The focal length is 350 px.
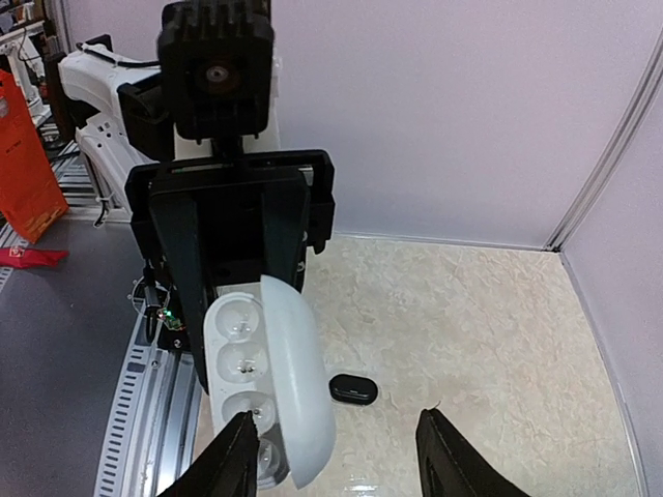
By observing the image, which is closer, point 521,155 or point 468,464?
point 468,464

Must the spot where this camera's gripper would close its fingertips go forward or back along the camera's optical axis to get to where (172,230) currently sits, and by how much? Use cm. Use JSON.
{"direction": "forward", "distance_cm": 3.7}

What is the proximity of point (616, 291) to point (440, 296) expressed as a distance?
38.0 cm

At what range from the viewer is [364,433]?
421mm

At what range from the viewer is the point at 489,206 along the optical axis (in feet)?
2.227

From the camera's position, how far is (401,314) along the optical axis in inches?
21.97

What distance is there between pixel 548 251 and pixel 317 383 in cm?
83.8

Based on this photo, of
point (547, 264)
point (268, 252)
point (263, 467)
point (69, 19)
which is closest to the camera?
point (263, 467)

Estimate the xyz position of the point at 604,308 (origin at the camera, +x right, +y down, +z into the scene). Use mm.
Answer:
(557, 125, 570)

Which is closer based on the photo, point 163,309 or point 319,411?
point 319,411

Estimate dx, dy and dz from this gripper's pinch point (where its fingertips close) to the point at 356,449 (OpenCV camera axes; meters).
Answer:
(0.030, 0.209, 0.311)

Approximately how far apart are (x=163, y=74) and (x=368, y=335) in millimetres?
483

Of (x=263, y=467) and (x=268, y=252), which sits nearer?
(x=263, y=467)

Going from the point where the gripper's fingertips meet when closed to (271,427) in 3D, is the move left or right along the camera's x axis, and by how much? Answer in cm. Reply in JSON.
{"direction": "left", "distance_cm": 2.0}

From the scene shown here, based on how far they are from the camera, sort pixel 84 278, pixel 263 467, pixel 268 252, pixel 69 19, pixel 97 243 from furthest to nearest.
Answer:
pixel 97 243 → pixel 84 278 → pixel 69 19 → pixel 268 252 → pixel 263 467

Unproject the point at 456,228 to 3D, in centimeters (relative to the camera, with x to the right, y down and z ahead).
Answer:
(26.1, -4.0, 71.9)

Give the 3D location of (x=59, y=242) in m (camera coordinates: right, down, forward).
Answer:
(-0.552, -0.009, 0.566)

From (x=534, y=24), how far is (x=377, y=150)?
343 millimetres

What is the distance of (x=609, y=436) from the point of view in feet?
1.356

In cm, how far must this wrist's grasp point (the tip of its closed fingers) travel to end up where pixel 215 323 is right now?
5.2

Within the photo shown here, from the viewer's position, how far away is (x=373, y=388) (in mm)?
449

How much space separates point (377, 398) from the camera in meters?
0.457

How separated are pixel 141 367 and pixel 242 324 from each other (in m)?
0.434

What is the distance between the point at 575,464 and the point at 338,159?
0.647 metres

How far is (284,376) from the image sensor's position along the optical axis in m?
0.097

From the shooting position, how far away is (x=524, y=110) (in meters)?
0.518

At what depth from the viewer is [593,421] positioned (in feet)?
1.421
